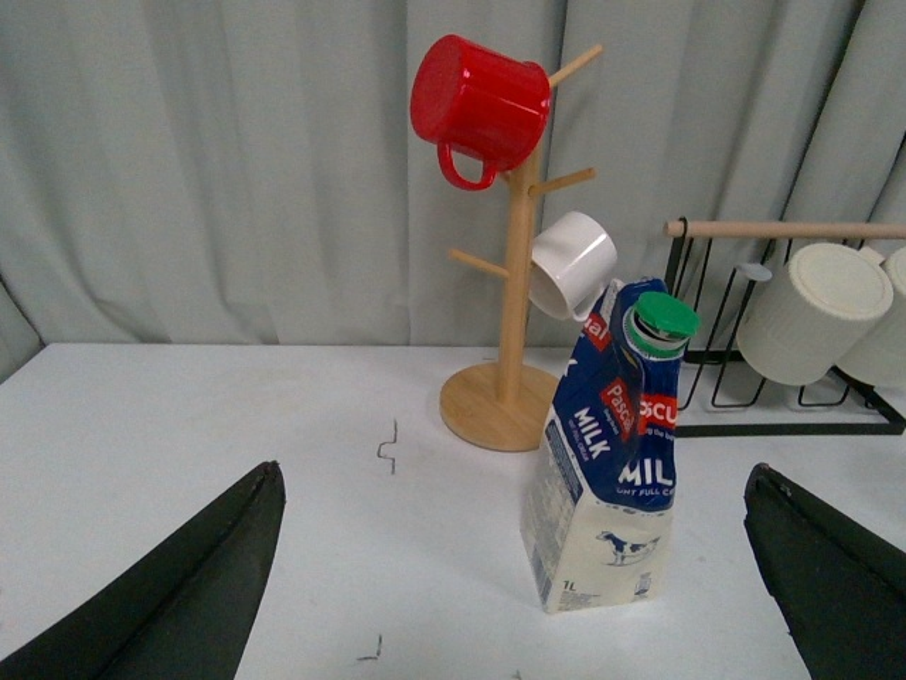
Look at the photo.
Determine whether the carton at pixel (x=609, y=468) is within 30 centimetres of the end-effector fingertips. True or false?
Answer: True.
